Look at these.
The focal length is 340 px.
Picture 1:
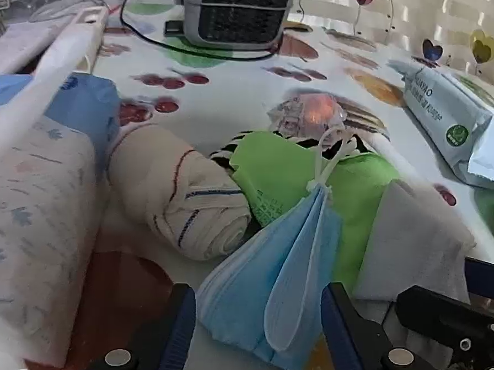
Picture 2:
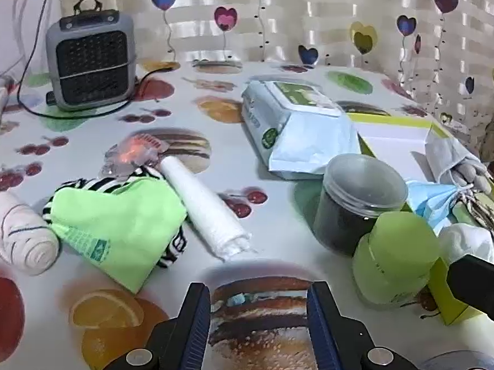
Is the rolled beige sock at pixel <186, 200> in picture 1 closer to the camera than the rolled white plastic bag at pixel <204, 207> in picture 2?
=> yes
